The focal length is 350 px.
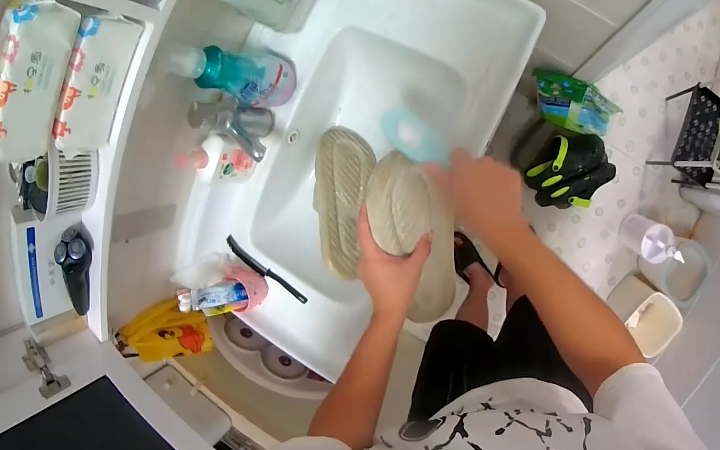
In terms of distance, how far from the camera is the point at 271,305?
73.2 centimetres

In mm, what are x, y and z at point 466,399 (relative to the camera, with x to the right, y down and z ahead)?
(174, 305, 535)

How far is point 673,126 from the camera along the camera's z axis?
989 mm

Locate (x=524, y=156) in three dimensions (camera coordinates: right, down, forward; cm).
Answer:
(54.1, -22.2, 105.6)

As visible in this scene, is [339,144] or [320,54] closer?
[320,54]

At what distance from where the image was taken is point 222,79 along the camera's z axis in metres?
0.486

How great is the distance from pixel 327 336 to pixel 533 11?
70.5 centimetres

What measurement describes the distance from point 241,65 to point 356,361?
1.586 ft

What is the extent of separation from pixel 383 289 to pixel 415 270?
0.056 m

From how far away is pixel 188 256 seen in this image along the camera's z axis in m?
0.732

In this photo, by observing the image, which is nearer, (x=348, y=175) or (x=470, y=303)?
(x=348, y=175)

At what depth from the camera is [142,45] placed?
1.017ft

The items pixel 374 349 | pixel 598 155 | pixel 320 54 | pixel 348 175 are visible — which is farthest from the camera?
pixel 598 155

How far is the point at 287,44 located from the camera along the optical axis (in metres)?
0.598

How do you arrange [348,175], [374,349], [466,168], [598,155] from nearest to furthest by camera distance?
[466,168] < [374,349] < [348,175] < [598,155]

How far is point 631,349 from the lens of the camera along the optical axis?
0.989 feet

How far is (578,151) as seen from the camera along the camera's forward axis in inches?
34.35

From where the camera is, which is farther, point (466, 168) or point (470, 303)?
point (470, 303)

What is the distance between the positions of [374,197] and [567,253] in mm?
1149

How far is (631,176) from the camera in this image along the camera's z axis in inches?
43.40

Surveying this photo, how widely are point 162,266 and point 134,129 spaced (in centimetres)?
36.6

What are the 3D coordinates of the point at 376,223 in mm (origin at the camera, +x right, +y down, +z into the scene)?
(23, -2, 496)

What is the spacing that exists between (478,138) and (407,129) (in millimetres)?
139
